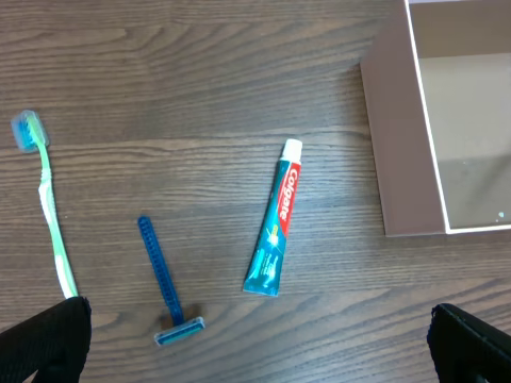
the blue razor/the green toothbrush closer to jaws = blue razor
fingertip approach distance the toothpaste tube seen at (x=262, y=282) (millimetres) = 175
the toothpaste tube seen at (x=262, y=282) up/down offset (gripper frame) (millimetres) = 139 down
